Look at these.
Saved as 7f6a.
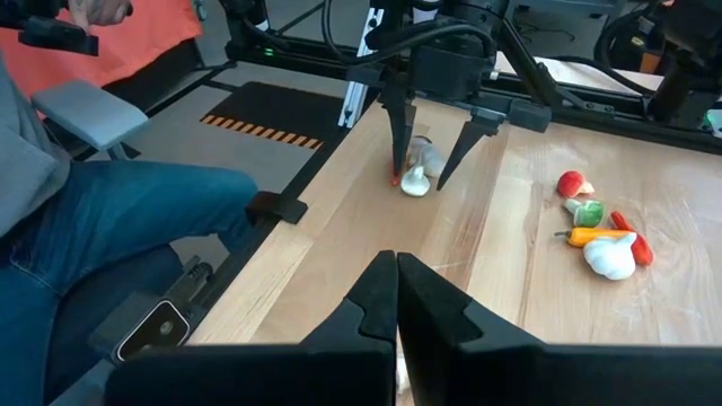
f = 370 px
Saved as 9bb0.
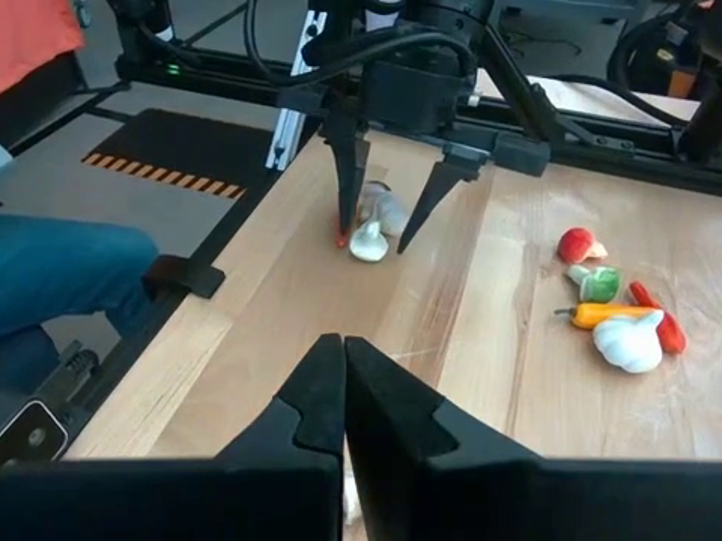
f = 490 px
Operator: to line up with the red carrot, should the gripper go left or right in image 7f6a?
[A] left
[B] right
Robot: [B] right
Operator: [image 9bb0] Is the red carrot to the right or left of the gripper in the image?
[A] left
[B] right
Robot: [B] right
